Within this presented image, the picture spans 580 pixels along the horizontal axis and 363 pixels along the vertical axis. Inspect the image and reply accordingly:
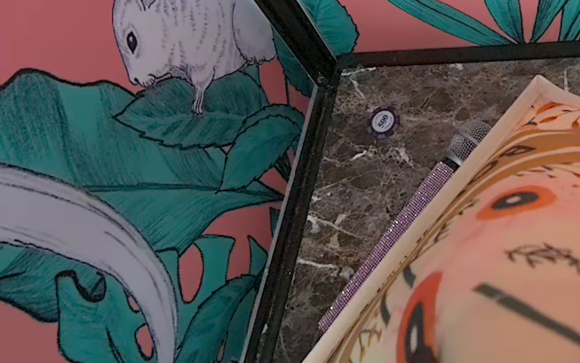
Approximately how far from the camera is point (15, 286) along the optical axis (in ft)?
1.299

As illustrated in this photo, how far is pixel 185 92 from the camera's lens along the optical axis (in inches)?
20.00

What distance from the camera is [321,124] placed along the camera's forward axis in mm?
634

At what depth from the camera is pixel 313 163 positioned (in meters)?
0.612

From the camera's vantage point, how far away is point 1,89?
14.79 inches

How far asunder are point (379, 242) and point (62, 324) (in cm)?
25.9

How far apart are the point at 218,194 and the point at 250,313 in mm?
141

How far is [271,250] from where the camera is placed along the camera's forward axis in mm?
643

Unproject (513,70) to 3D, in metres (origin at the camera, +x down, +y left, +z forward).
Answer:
(-0.116, -0.252, 0.520)

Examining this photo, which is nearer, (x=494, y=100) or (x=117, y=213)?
(x=117, y=213)

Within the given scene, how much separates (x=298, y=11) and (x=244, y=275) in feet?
0.948

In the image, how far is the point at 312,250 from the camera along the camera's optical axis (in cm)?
55.9

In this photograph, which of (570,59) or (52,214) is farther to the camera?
(570,59)

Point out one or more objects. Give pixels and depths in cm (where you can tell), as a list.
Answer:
- chip (383, 121): 57.7 cm
- glittery microphone (425, 198)

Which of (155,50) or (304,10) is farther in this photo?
(304,10)

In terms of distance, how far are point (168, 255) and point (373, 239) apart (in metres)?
0.186

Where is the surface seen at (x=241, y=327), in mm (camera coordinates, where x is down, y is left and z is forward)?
(141, 41, 605)

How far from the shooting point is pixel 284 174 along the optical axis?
661 millimetres
